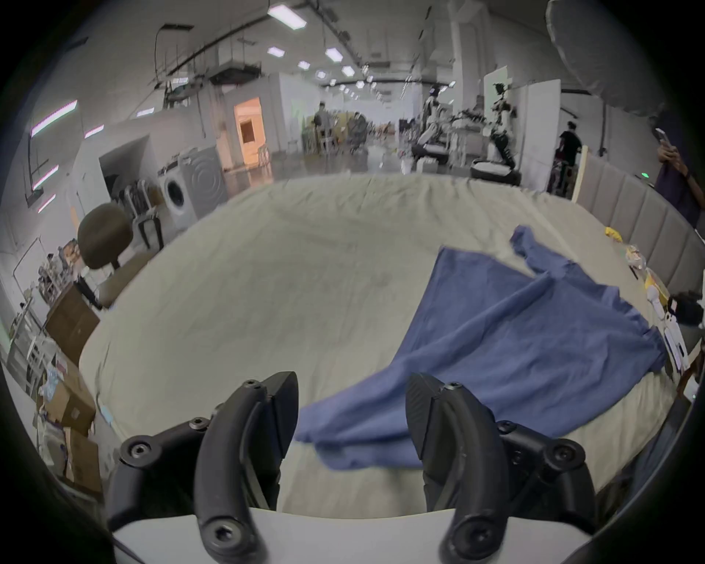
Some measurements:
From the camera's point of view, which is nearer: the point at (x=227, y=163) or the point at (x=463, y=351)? Comparing how far the point at (x=227, y=163) and the point at (x=463, y=351) are from the camera, the nearer is the point at (x=463, y=351).
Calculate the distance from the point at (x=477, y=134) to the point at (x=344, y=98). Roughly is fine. The segment joining the point at (x=477, y=134) and the point at (x=344, y=98) has a length of 4.4 m.
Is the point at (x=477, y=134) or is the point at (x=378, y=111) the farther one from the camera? When the point at (x=477, y=134) and the point at (x=378, y=111) are compared by camera distance, the farther is the point at (x=378, y=111).
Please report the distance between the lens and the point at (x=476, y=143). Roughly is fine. Looking through the camera, the point at (x=476, y=143) is about 3.4 m away.
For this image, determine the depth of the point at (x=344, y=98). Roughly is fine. From where the picture was taken, the point at (x=344, y=98) is about 4.8 m away.
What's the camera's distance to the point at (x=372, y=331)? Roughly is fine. From the lens, the point at (x=372, y=331) is about 0.3 m away.
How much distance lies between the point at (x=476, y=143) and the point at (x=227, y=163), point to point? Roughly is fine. The actual distance between the point at (x=476, y=143) and the point at (x=227, y=163) is close to 7.3 m.
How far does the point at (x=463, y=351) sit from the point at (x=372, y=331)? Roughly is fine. Taking depth into account, the point at (x=372, y=331) and the point at (x=463, y=351) are 0.1 m apart.
